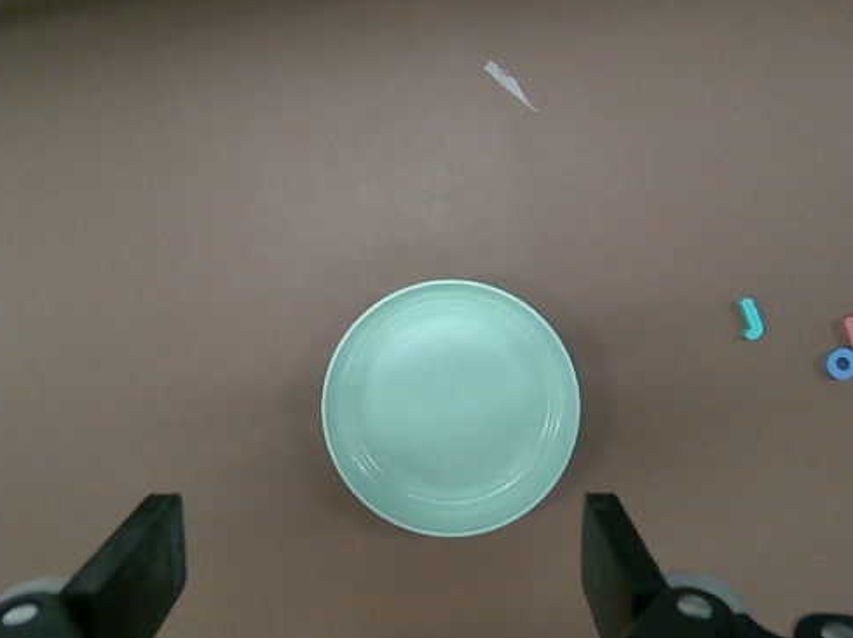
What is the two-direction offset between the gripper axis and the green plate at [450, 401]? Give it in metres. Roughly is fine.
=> 0.03 metres right, 0.09 metres down
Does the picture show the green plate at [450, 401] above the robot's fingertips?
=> yes
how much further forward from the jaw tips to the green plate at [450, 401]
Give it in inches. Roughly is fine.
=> 15 inches
